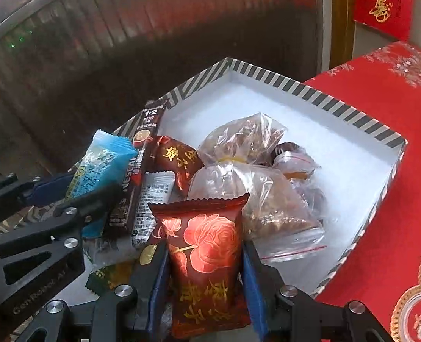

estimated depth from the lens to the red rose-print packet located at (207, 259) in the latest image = 0.10 m
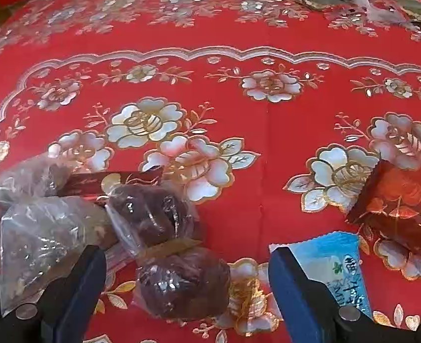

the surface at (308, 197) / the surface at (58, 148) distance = 0.19 m
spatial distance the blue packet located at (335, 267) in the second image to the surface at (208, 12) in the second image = 0.31 m
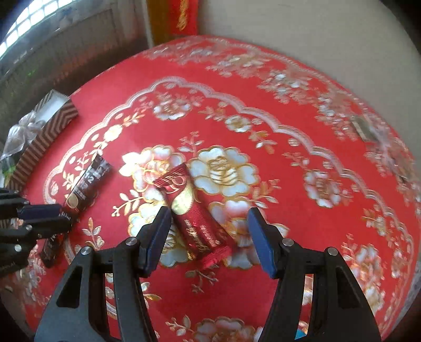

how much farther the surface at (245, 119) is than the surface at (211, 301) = 0.09 m
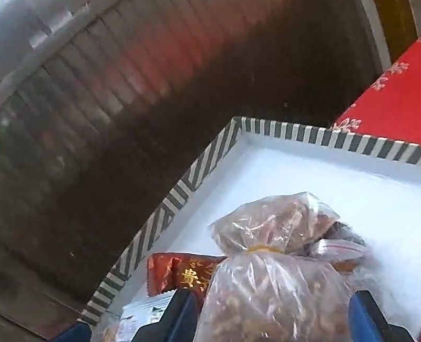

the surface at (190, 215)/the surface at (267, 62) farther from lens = the surface at (267, 62)
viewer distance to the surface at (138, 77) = 0.40 m
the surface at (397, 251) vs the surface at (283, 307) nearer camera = the surface at (283, 307)
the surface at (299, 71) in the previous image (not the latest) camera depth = 0.27 m
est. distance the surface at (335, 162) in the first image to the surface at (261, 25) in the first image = 0.39 m
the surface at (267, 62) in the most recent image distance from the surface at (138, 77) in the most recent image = 0.20 m
